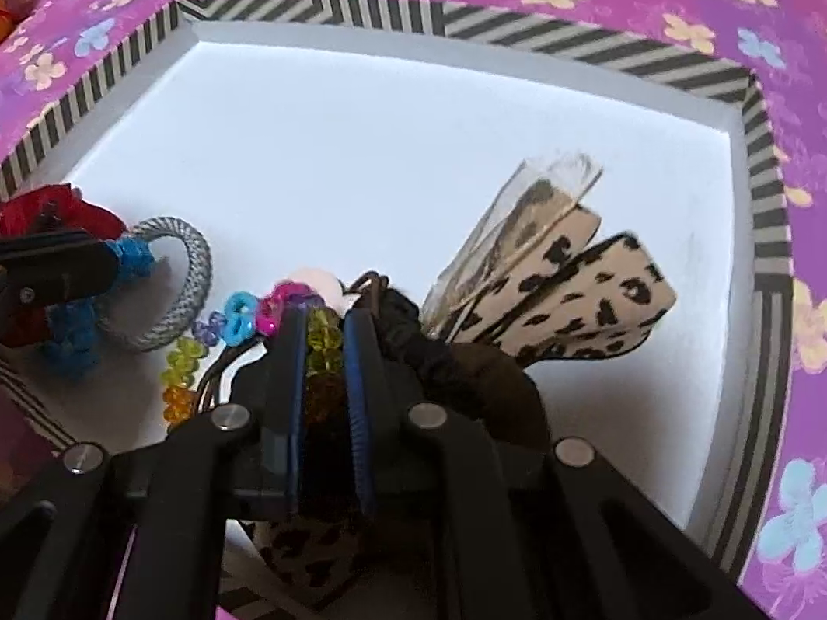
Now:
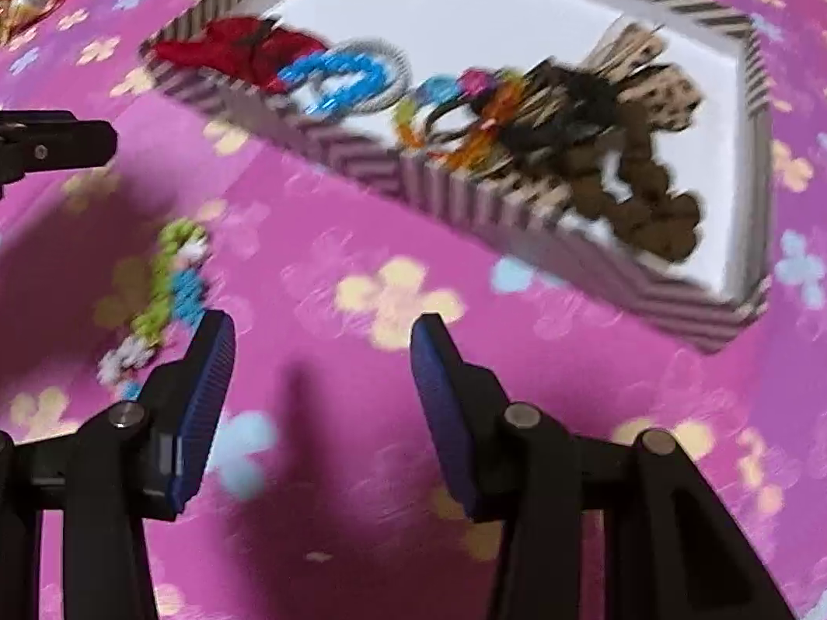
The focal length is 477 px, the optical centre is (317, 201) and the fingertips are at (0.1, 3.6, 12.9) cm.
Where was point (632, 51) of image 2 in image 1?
[535, 245]
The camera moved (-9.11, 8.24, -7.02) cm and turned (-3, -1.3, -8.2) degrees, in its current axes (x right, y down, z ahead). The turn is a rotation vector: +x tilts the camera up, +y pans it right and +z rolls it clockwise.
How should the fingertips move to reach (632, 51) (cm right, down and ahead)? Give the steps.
Match in image 1: (535, 245)
Lens distortion: too large to triangulate
Estimated depth ≈ 18.0 cm
Right of the camera ≈ 14.8 cm
Down from the camera ≈ -7.1 cm
Offset = (right, down, depth) - fingertips = (14.8, -7.1, 18.0) - (0.1, 3.6, 12.9) = (14.7, -10.7, 5.1) cm
Would closing now pinch that exact spot? no
